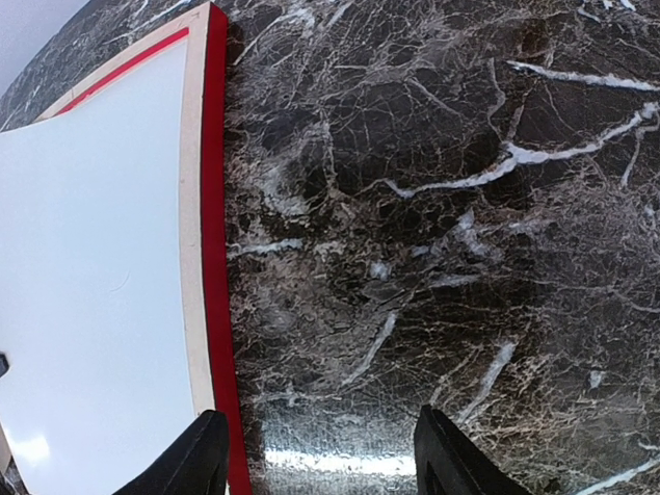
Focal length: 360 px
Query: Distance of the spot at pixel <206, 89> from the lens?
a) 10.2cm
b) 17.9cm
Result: b
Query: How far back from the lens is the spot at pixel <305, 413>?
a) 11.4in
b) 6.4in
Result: b
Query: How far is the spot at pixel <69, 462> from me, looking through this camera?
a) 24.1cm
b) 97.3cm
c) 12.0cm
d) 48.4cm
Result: a
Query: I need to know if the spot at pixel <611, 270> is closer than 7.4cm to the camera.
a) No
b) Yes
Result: a
